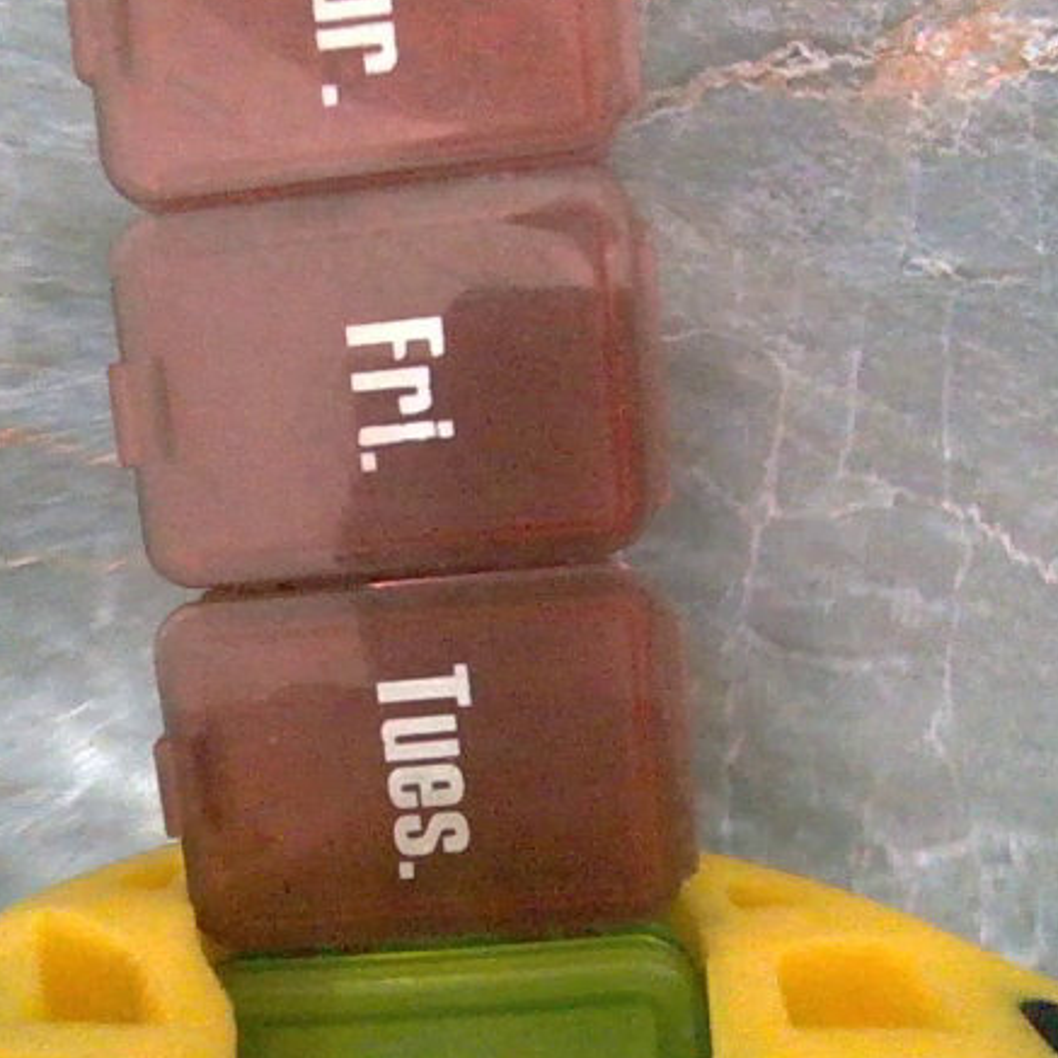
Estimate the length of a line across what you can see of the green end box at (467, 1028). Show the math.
True size ≈ 3.0 cm
Edges: (238, 1028), (705, 1028)
Apparent size = 705 − 238 = 467 px
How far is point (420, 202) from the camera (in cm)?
6.7
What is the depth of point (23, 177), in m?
0.112
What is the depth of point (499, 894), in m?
0.071
